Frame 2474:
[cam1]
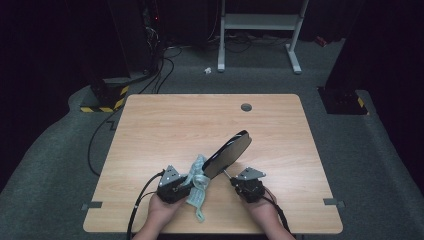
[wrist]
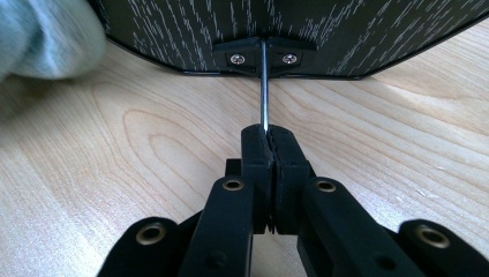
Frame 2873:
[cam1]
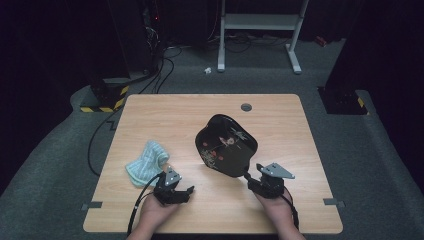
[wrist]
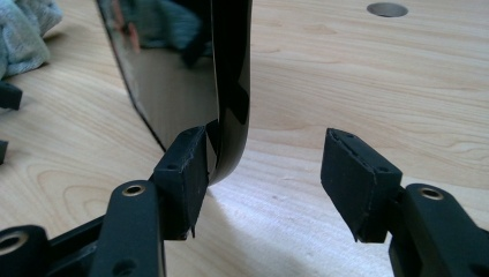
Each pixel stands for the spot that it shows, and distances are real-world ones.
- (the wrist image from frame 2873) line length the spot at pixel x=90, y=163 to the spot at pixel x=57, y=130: 5.7 cm.
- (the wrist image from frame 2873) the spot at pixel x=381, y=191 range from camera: 7.2 cm.
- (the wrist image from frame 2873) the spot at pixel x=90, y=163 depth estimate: 18.4 cm.
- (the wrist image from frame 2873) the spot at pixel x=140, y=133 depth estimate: 20.2 cm.
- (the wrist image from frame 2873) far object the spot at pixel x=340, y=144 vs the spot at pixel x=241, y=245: The spot at pixel x=241, y=245.
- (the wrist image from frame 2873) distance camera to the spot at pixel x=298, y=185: 16.0 cm.
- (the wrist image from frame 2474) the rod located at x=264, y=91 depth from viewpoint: 9.7 cm.
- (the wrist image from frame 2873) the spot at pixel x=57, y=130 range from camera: 21.0 cm.
